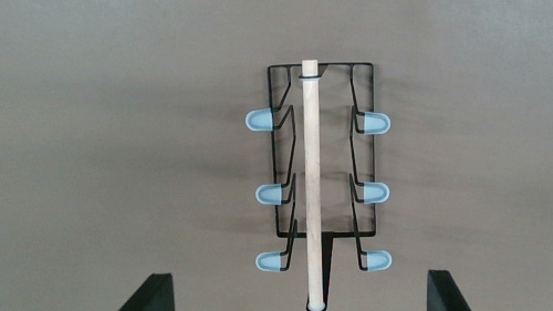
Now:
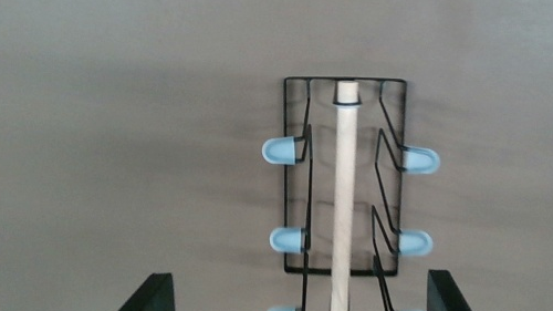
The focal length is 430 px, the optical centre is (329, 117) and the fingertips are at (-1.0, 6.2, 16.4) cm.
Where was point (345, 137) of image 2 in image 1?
[309, 104]
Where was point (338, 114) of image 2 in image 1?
[303, 86]
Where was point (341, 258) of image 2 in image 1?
[312, 203]
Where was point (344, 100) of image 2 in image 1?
[307, 74]
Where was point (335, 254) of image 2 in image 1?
[308, 201]
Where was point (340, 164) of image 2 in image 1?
[306, 126]
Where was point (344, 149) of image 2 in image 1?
[308, 114]
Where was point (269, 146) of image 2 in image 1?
[251, 117]
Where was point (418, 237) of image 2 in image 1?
[379, 188]
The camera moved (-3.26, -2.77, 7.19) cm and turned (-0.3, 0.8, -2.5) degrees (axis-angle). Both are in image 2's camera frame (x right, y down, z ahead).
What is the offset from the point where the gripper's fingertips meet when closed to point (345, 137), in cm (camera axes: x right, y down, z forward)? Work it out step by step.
In image 1: (309, 104)
Lens distortion: small
Without the rotation = (309, 104) rotated by (0.3, -0.8, 2.5) degrees = (304, 101)
Disparity in x = 304 - 345 = -41 px
Pixels from centre = 304 - 329 = -25 px
Depth = (focal length * move right - pixels from centre * move ahead) / disparity = (430 * (-3.26) - (-25) * 7.19) / (-41) = (-1401.8 - (-179.75)) / (-41) = -1222.05 / (-41) = 29.8 cm
Right of the camera = (x - centre x) * depth / focal length = (345 - 329) * 29.8 / 430 = 1.1 cm
Down from the camera = (y - centre y) * depth / focal length = (137 - 117) * 29.8 / 430 = 1.4 cm
From the fingertips = (right, down, depth) - fingertips = (1.1, 1.4, 29.8) - (-1.0, 6.2, 16.4) = (2.1, -4.8, 13.4) cm
Would closing now pinch that exact spot? no
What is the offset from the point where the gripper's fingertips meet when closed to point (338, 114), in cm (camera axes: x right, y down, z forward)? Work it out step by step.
In image 1: (303, 86)
Lens distortion: small
Without the rotation = (303, 86) rotated by (0.3, -0.8, 2.5) degrees = (298, 82)
Disparity in x = 298 - 338 = -40 px
Pixels from centre = 298 - 329 = -31 px
Depth = (focal length * move right - pixels from centre * move ahead) / disparity = (430 * (-3.26) - (-31) * 7.19) / (-40) = (-1401.8 - (-222.89)) / (-40) = -1178.91 / (-40) = 29.5 cm
Right of the camera = (x - centre x) * depth / focal length = (338 - 329) * 29.5 / 430 = 0.6 cm
Down from the camera = (y - centre y) * depth / focal length = (114 - 117) * 29.5 / 430 = -0.2 cm
From the fingertips = (right, down, depth) - fingertips = (0.6, -0.2, 29.5) - (-1.0, 6.2, 16.4) = (1.6, -6.4, 13.1) cm
Would closing now pinch that exact spot? no
